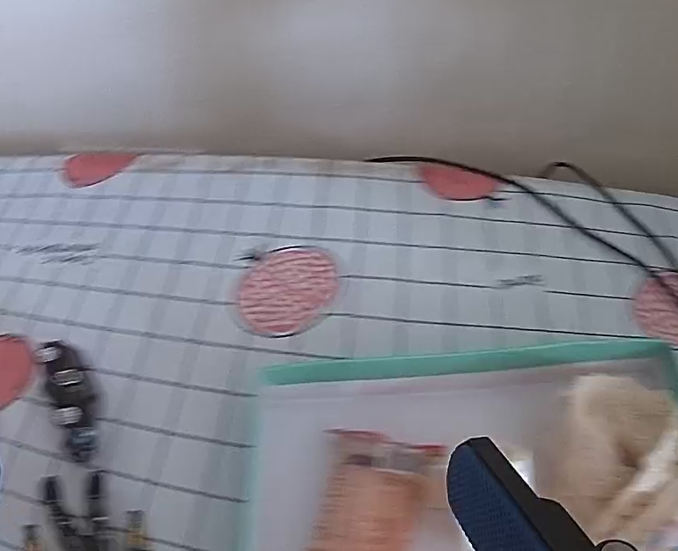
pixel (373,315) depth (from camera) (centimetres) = 31.8
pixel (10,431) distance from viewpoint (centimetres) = 26.5
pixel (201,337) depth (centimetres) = 31.0
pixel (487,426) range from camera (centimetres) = 26.6
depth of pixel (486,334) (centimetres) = 30.8
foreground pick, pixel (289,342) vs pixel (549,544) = pixel (549,544)
